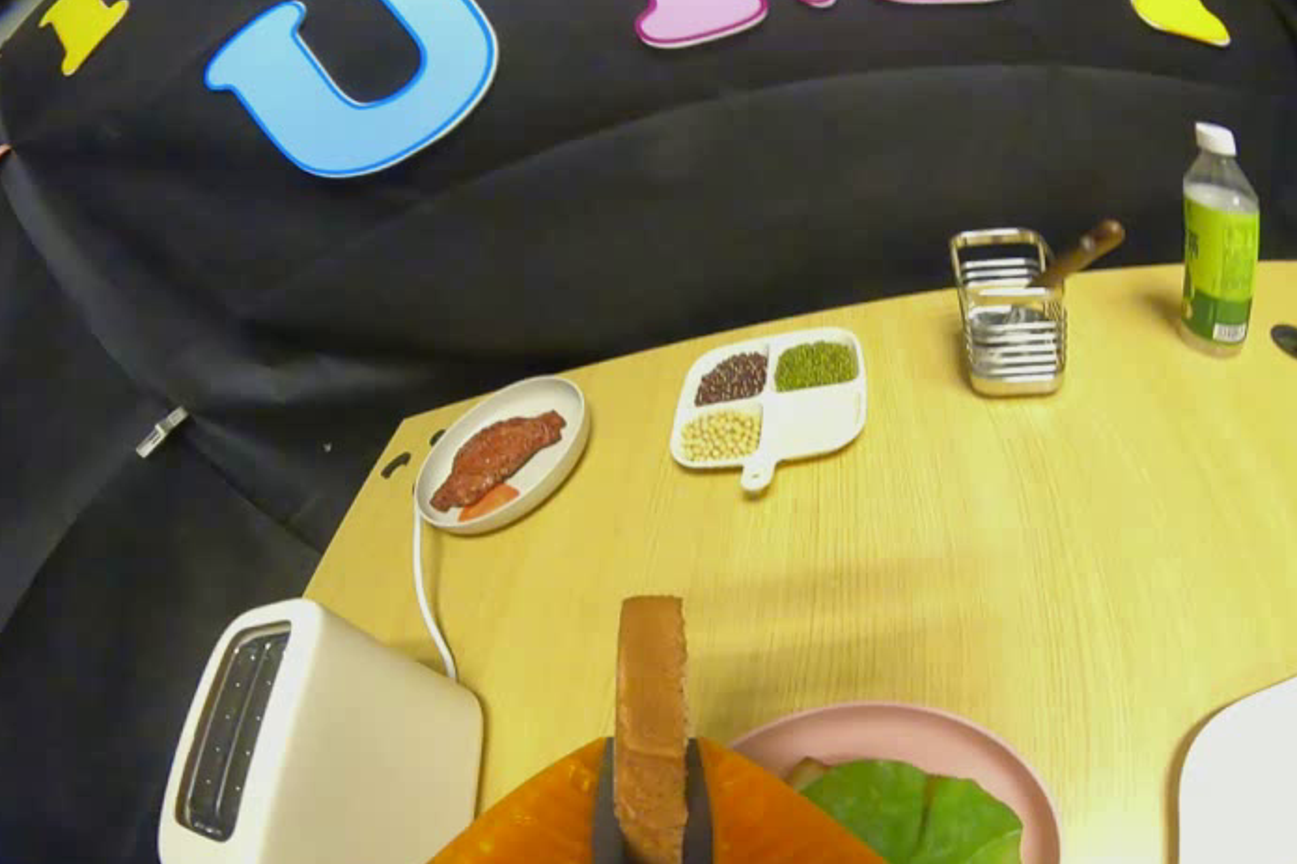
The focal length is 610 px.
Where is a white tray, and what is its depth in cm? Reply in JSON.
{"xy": [814, 420], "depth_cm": 43.9}
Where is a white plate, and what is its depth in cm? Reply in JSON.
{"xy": [540, 392], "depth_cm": 63.3}
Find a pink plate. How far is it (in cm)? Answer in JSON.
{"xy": [838, 732], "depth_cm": 27.1}
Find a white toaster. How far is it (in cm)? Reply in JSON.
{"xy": [323, 760], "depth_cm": 24.0}
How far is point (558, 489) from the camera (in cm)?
54.1
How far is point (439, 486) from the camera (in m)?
0.604
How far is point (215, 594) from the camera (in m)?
0.788
